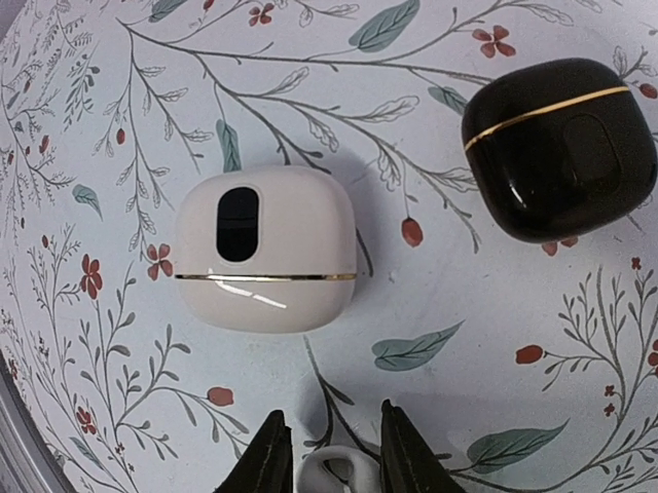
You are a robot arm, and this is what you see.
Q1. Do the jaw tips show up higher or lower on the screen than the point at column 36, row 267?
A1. lower

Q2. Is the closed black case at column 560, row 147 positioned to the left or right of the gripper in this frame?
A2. right

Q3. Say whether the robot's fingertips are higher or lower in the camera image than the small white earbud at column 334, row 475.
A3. higher

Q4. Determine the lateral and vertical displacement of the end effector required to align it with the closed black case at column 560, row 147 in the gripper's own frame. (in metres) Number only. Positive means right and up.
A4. (0.05, 0.08)

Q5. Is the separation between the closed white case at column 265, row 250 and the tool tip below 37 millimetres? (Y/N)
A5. N

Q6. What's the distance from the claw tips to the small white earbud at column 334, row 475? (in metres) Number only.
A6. 0.02

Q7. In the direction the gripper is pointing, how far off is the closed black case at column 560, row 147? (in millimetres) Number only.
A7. 6

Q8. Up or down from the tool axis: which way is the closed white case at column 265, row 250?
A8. up

